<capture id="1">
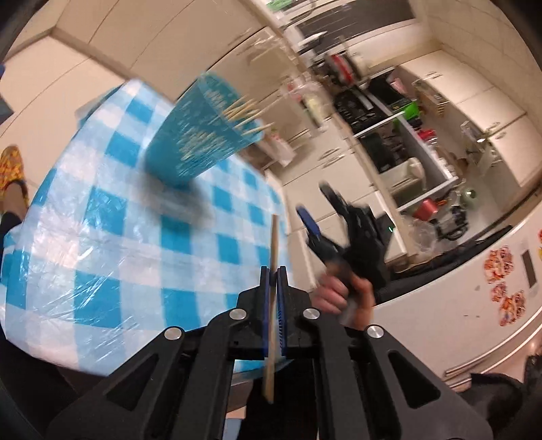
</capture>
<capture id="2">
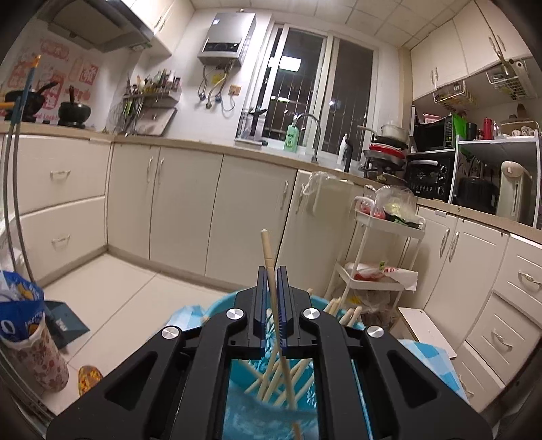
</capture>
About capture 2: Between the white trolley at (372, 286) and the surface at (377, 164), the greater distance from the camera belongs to the surface at (377, 164).
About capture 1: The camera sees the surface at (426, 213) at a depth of ninety-five centimetres.
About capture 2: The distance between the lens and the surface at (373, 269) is eighty-nine centimetres.
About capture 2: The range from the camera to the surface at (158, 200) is one hundred ten centimetres.
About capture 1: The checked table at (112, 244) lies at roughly nineteen centimetres from the camera.
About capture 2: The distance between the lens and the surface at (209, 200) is one hundred ten centimetres.
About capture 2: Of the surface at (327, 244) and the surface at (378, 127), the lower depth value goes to the surface at (327, 244).
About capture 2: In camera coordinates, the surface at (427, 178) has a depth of one hundred seventeen centimetres.
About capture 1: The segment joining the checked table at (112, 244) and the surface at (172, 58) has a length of one hundred fifteen centimetres.
